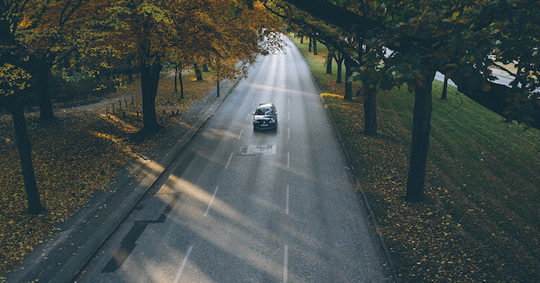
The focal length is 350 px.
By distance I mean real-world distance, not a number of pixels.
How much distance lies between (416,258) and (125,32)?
53.3ft

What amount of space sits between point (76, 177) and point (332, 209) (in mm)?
11467

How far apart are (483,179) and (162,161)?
611 inches

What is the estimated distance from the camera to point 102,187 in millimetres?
15062

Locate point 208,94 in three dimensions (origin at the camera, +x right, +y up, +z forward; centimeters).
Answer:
(-611, 463, 3406)

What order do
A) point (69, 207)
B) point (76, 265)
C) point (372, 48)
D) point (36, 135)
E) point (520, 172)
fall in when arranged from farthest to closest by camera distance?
point (36, 135) → point (520, 172) → point (69, 207) → point (76, 265) → point (372, 48)

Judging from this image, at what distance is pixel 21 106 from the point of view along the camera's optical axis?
11.7 meters

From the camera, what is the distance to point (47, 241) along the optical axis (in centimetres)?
1133

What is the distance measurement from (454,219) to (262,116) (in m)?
13.8

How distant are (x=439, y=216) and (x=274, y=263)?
634cm

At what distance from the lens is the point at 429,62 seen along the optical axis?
6598mm

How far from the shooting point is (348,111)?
26594mm

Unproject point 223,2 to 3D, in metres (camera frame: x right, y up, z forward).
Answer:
(-2.55, 7.51, 18.73)

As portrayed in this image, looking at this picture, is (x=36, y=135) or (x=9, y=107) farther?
(x=36, y=135)

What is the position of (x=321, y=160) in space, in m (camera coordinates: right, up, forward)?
(2.71, -0.99, 18.28)

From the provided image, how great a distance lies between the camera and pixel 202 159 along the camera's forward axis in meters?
18.7

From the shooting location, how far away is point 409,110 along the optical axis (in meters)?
27.3

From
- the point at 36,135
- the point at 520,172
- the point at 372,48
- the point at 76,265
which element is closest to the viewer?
the point at 372,48

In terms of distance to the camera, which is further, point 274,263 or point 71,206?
point 71,206

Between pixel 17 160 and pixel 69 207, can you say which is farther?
pixel 17 160

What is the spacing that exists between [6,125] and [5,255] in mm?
15133

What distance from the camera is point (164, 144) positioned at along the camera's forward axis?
20422mm

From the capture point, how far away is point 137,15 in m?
17.0
